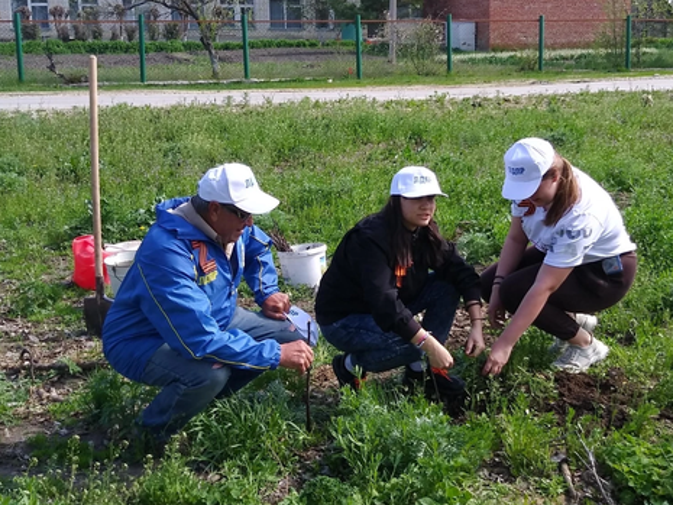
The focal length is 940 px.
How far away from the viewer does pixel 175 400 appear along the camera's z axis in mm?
4242

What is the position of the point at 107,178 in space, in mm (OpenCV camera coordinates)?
(-2276, -745, 9609)

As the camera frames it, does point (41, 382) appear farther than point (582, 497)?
Yes

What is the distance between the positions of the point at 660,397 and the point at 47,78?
834 inches

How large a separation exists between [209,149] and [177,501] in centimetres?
702

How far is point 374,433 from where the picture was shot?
160 inches

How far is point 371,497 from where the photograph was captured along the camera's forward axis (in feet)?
12.6

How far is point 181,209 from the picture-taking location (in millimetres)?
4197

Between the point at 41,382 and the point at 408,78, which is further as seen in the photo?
the point at 408,78

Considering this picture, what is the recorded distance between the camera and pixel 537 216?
4.75 m

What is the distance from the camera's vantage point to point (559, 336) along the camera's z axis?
4837 mm

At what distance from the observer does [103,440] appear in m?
4.59

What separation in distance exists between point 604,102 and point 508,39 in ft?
76.0

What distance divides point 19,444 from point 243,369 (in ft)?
3.72

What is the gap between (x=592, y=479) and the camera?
13.3 ft

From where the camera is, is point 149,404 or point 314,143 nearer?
point 149,404

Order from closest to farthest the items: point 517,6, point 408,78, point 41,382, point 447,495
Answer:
point 447,495 < point 41,382 < point 408,78 < point 517,6

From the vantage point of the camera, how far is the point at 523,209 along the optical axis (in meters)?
4.66

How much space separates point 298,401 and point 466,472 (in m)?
1.09

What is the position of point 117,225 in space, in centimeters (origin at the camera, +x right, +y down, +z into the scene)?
(-178, -23, 789)

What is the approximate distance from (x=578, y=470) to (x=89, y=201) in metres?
5.71

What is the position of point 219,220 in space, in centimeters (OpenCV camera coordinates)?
(-51, -14, 414)

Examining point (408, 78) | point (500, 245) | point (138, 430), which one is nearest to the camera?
point (138, 430)
